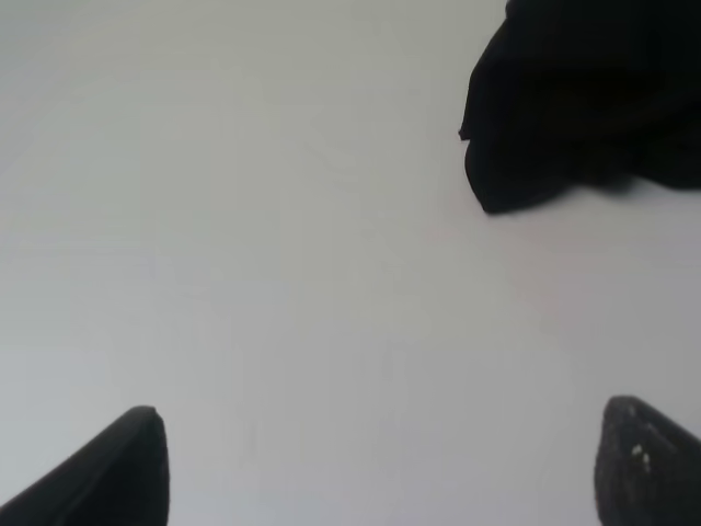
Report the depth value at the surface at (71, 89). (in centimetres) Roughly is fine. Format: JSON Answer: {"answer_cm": 52}
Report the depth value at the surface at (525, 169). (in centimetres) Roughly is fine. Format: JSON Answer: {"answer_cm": 46}
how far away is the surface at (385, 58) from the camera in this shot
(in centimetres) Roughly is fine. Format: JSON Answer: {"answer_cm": 53}
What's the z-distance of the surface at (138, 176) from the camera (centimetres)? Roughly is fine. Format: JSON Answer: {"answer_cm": 48}
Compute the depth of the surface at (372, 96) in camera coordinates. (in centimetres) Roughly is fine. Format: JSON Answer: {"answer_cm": 51}
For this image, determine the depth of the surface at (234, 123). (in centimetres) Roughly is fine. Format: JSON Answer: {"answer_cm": 50}
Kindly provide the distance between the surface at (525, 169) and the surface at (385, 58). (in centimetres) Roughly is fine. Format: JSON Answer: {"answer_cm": 15}
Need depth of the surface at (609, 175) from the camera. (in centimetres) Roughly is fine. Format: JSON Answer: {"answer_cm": 47}
